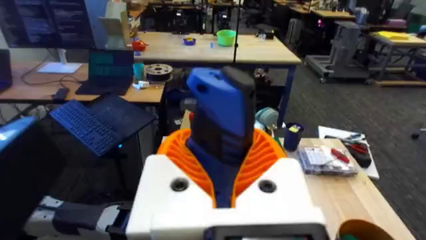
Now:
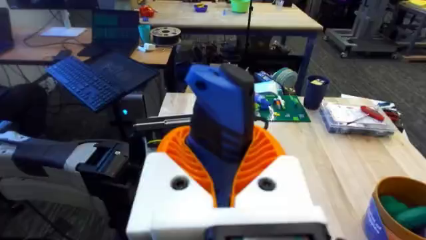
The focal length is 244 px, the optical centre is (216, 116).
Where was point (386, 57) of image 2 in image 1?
[360, 82]
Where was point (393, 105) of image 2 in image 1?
[363, 136]
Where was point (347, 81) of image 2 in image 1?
[326, 105]
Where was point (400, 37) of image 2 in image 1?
[372, 63]
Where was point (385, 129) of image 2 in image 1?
[350, 170]
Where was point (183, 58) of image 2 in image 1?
[172, 86]
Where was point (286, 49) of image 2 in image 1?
[269, 77]
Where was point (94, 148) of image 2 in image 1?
[118, 210]
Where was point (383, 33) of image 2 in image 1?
[357, 60]
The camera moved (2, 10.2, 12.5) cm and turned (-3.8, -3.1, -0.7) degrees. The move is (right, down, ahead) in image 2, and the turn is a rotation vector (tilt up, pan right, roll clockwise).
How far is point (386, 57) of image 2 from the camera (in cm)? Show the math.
Same point in image 1: (360, 82)
Lens distortion: small
Without the rotation = (360, 82) rotated by (3.8, 3.1, 0.7) degrees = (381, 66)
Disparity in y = 66 - 57 = 9 px, too small to triangulate
Estimated depth: about 346.7 cm
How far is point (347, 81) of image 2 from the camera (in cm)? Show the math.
Same point in image 1: (326, 105)
Lens distortion: small
Without the rotation = (326, 105) rotated by (3.8, 3.1, 0.7) degrees = (343, 90)
Disparity in y = 90 - 81 = 9 px, too small to triangulate
Estimated depth: about 288.4 cm
